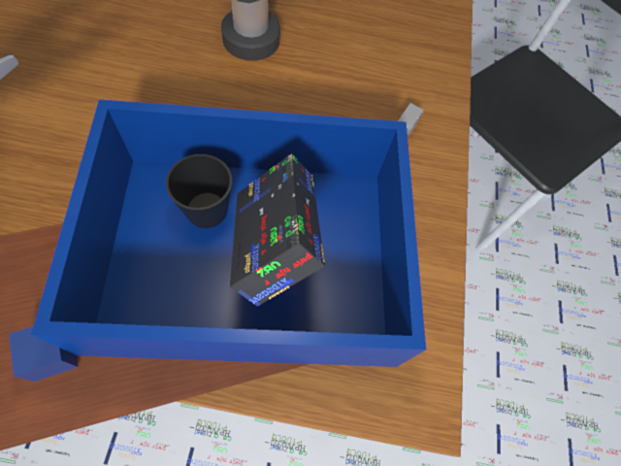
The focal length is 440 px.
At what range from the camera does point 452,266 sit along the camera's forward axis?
64.3 centimetres

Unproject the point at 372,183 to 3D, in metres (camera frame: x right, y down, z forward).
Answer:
(0.095, -0.077, 0.687)

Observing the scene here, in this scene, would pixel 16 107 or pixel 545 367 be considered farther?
pixel 545 367

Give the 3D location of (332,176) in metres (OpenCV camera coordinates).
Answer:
(0.034, -0.088, 0.687)

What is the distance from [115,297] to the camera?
0.579 metres

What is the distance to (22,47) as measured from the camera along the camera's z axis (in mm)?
748

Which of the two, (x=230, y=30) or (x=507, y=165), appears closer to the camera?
(x=230, y=30)

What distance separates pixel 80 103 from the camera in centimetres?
70.9

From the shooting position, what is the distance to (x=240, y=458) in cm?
130.1

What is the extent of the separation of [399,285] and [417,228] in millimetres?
158

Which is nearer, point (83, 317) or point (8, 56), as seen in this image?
point (8, 56)

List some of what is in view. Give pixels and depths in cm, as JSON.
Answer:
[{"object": "box", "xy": [276, 232], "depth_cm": 44.7}, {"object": "cup", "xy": [201, 188], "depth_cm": 64.0}, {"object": "block", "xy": [38, 356], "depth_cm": 49.7}]

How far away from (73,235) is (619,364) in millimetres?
1731

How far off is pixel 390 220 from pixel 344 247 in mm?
81

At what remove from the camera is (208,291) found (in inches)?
23.33

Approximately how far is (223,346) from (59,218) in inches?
13.03

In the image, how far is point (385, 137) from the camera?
1.979 feet

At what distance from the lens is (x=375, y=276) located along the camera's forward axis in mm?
622
